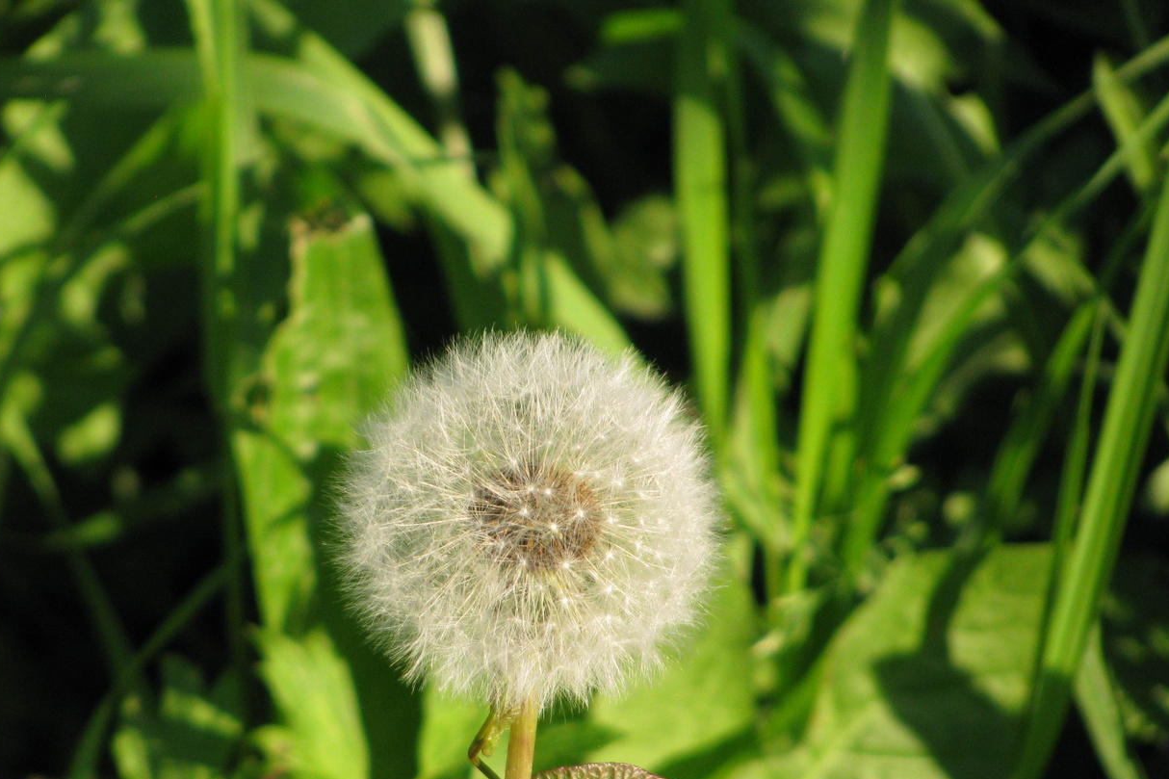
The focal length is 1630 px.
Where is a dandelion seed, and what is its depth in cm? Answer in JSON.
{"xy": [531, 522], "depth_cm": 17.7}
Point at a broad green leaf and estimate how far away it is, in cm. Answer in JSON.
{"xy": [312, 397], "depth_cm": 25.8}
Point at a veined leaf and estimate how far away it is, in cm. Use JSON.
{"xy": [322, 715], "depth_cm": 23.5}
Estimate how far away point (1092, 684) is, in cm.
24.2
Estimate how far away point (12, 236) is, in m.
0.29
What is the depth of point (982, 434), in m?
0.31
